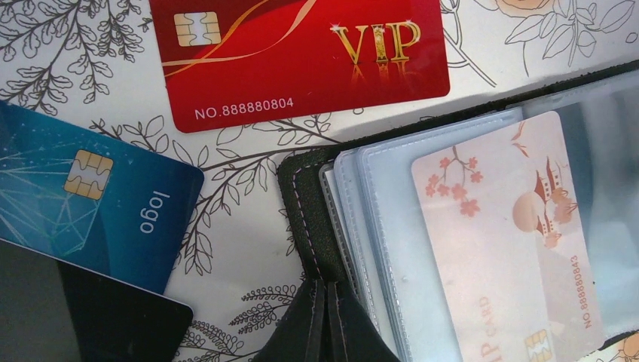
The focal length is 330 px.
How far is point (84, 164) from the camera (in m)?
0.081
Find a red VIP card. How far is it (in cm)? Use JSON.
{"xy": [269, 59], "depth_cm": 9.1}
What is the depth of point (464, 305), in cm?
10.0
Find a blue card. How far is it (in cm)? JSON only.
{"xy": [99, 196], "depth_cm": 8.2}
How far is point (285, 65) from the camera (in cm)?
9.3
